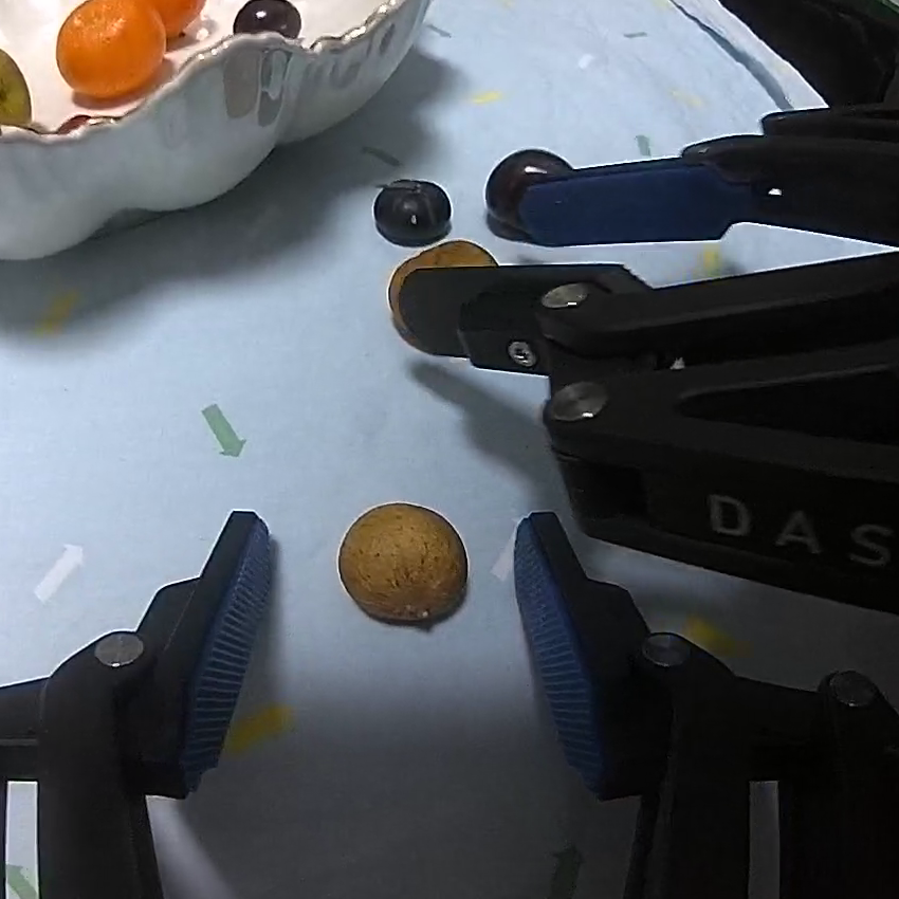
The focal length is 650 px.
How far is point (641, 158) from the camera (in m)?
0.21
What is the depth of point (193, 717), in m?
0.07
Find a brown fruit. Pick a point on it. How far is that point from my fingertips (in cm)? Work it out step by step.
Where the fingertips would meet: pixel (388, 532), depth ≈ 13.1 cm
Brown fruit: pixel (402, 561), depth ≈ 10.9 cm
Ahead = object depth − fingertip depth = 10.9 − 13.1 = -2.2 cm
Right of the fingertips ≈ 0.3 cm
Down from the fingertips ≈ 0.0 cm
Straight-line distance = √(ahead² + right² + down²) = √((-2.2)² + 0.3² + 0.0²) = 2.2 cm
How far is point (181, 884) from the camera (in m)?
0.08
